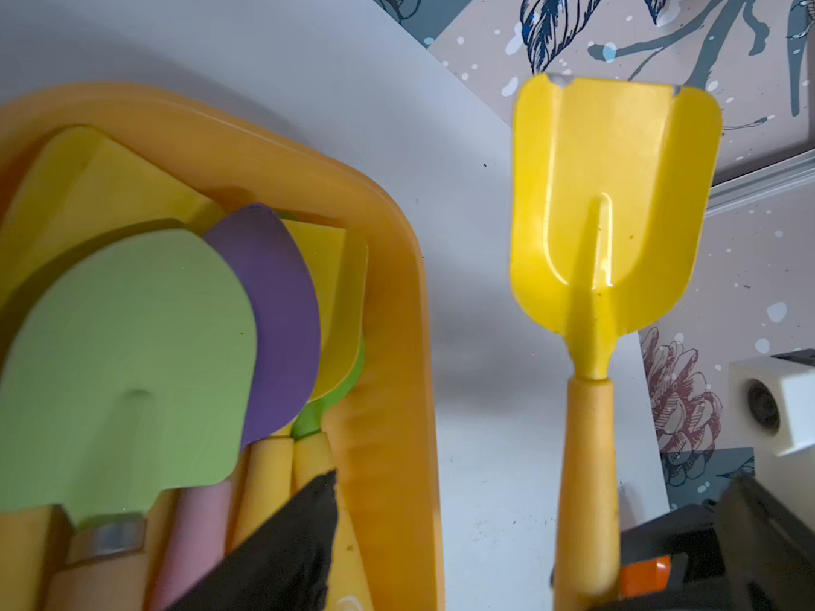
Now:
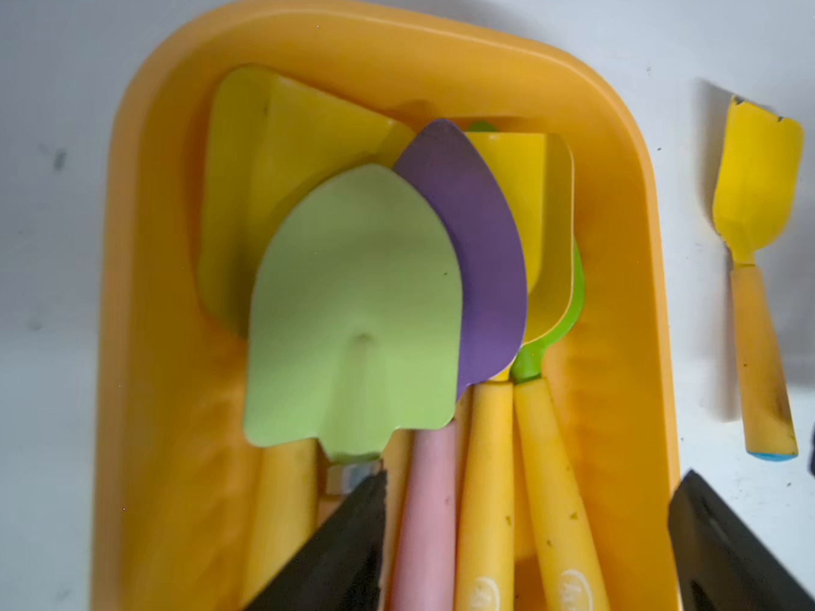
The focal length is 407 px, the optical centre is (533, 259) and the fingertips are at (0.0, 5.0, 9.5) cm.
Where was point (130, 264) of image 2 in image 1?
out of view
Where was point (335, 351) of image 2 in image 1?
[102, 406]
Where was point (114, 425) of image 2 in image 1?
out of view
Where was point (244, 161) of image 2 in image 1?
[48, 205]
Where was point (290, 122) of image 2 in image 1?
[105, 180]
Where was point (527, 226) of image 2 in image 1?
[324, 298]
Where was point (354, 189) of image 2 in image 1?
[157, 248]
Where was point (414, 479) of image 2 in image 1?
[178, 538]
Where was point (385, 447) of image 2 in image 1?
[150, 506]
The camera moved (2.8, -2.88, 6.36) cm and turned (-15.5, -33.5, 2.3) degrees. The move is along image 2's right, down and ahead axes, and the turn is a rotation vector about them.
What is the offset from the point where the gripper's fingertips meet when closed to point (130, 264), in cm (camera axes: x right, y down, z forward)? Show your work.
Same point in image 1: out of view, so can't triangulate
Estimated depth: about 9.4 cm
Right of the camera = (x - centre x) * depth / focal length = (130 - 533) * 9.4 / 407 = -9.3 cm
Down from the camera = (y - centre y) * depth / focal length = (264 - 259) * 9.4 / 407 = 0.1 cm
From the fingertips = (right, down, depth) - fingertips = (-9.3, 0.1, 9.4) - (0.0, 5.0, 9.5) = (-9.3, -4.9, -0.1) cm
If I closed now, would that point be between the fingertips? no
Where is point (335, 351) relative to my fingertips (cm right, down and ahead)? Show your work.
Same point in image 1: (102, 406)
Lens distortion: small
Without the rotation = (102, 406) rotated by (15.5, 33.5, -2.3) degrees = (449, 271)
Shift in x = 449 - 335 = 114 px
Pixels from centre = 449 - 533 = -84 px
Depth = (focal length * move right - pixels from centre * move ahead) / shift = (407 * 2.8 - (-84) * 6.36) / 114 = (1139.6 - (-534.24)) / 114 = 1673.84 / 114 = 14.7 cm
Right of the camera: about -7.1 cm
Down from the camera: about 3.1 cm
From the fingertips = (right, down, depth) - fingertips = (-7.1, 3.1, 14.7) - (0.0, 5.0, 9.5) = (-7.1, -1.9, 5.2) cm
If I closed now, would that point be between the fingertips? no
